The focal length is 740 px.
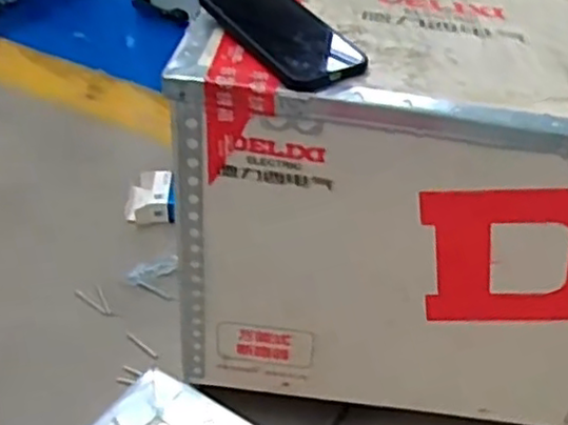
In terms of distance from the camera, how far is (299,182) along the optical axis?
642 mm

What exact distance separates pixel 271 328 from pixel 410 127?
0.279 m

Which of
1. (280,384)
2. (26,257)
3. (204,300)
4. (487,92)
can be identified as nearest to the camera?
(487,92)

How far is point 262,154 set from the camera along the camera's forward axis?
2.060 feet

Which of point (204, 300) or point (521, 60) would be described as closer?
point (521, 60)

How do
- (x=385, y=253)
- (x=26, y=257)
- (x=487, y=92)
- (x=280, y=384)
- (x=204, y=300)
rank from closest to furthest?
1. (x=487, y=92)
2. (x=385, y=253)
3. (x=204, y=300)
4. (x=280, y=384)
5. (x=26, y=257)

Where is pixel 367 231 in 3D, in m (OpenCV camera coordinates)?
(0.075, 0.018, 0.665)

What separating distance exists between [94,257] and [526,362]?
0.632 metres

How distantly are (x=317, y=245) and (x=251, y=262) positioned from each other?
6.9cm

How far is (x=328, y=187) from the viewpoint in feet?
2.102

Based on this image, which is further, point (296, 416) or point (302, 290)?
point (296, 416)

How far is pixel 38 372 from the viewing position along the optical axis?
3.037 feet

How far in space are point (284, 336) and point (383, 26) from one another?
330 mm

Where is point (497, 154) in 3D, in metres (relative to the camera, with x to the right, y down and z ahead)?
(0.177, -0.048, 0.598)

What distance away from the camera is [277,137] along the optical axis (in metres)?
0.616

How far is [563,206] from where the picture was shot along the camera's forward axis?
618mm

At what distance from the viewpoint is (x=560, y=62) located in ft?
2.174

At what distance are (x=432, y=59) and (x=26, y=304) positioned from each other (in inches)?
25.30

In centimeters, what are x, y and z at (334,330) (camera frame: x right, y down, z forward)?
(5.2, 12.1, 75.6)

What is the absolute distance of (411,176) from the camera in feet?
2.038

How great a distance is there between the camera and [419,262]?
0.679 metres

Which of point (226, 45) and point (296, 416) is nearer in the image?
point (226, 45)

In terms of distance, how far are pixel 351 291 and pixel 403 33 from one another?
25.2 cm
